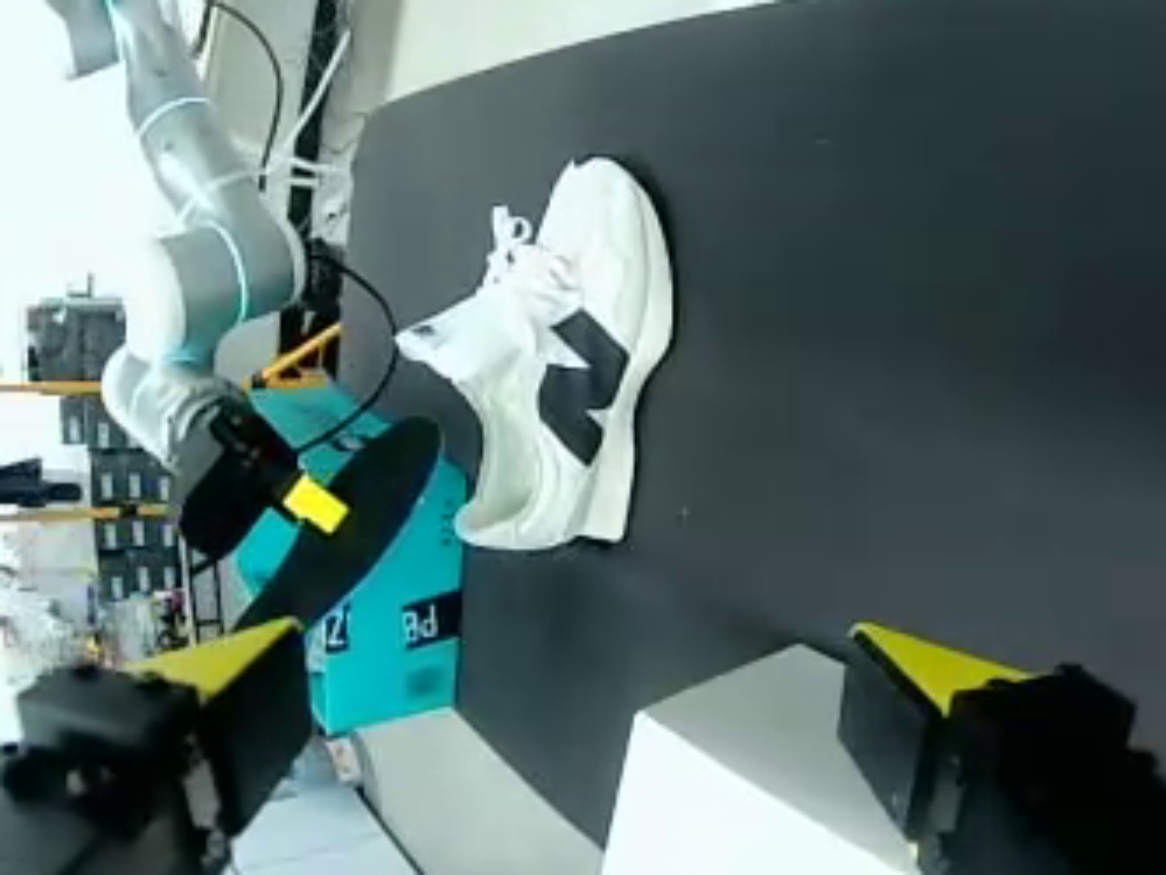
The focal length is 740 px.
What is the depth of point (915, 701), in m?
0.079
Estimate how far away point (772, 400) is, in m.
0.446
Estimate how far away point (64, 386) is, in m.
2.240
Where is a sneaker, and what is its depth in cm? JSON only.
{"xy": [565, 344], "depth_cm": 49.7}
